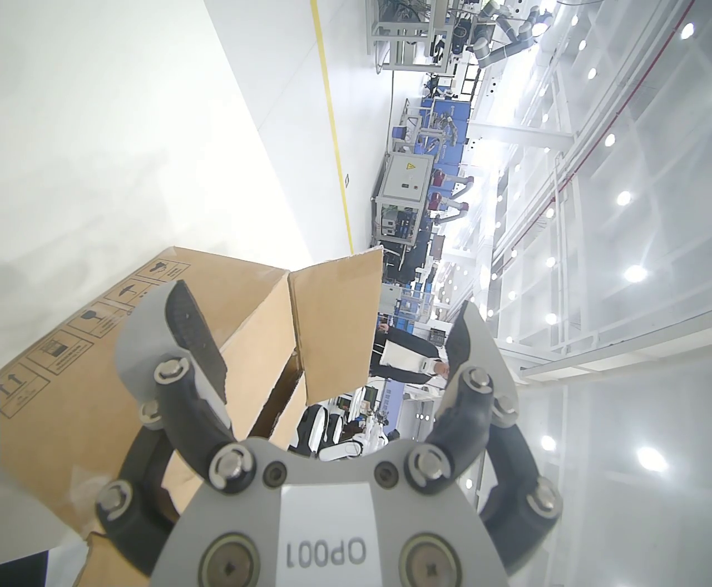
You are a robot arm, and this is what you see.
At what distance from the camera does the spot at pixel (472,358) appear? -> 8.9 centimetres
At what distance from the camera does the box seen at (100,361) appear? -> 18.7 centimetres
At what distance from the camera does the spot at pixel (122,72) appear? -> 22.1 centimetres
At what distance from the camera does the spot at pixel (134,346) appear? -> 7.9 centimetres
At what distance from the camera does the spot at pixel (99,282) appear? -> 25.1 centimetres
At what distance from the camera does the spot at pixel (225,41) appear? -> 102.3 centimetres
